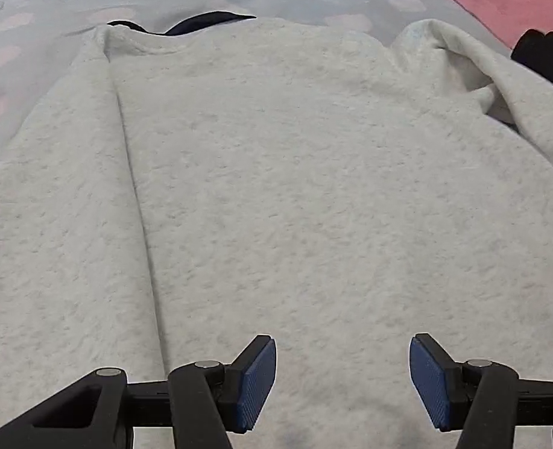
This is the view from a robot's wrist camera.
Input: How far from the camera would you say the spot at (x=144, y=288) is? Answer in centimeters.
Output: 24.8 centimeters
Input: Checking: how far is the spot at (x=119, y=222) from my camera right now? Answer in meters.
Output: 0.272 meters
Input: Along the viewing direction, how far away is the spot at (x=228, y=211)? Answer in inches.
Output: 12.3 inches
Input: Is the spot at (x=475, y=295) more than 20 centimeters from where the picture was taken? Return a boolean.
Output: True
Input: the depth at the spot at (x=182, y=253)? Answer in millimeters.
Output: 284 millimeters
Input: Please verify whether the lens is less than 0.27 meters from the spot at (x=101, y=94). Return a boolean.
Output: False
